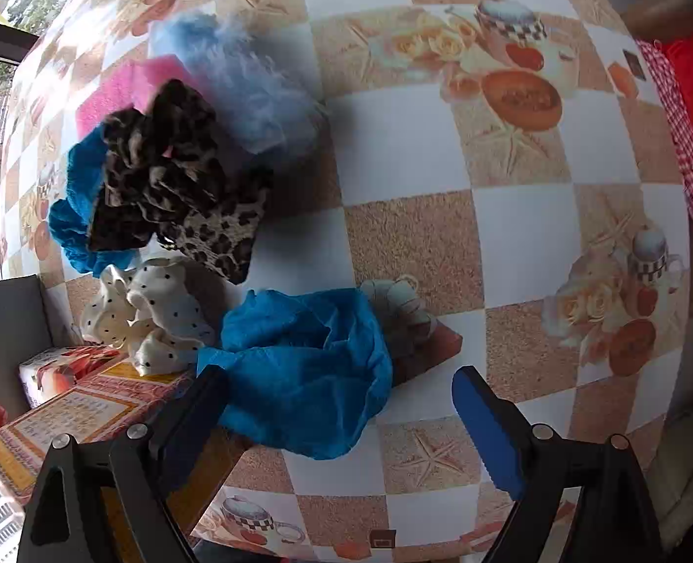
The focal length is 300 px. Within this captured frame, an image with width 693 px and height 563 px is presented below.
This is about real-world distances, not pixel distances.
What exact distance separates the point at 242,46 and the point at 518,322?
207mm

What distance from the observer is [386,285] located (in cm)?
15.2

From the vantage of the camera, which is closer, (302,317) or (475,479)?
(302,317)

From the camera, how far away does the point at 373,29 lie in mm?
131

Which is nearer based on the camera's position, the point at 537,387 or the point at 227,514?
the point at 537,387

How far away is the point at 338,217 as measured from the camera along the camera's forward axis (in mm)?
150

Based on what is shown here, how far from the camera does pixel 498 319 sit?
0.147 meters

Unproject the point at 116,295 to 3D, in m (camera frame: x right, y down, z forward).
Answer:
(-0.125, 0.007, 0.130)

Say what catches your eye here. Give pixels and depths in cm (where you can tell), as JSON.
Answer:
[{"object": "cream dotted satin scrunchie", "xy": [149, 322], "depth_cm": 14.0}, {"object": "leopard-print fabric scrunchie", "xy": [164, 180], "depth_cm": 9.6}, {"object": "pink patterned carton", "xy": [61, 421]}, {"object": "crumpled blue thin cloth", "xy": [307, 367], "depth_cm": 10.8}]

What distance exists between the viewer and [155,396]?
11.5cm

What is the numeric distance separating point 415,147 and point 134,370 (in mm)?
202

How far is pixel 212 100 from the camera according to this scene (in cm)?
10.9

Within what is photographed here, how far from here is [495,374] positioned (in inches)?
5.94

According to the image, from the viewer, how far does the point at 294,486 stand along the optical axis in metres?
0.179

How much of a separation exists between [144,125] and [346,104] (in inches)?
4.01

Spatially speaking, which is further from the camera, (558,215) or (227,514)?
(227,514)

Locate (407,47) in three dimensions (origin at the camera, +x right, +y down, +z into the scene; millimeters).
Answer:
(35, -132, 131)

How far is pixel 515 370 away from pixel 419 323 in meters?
0.066
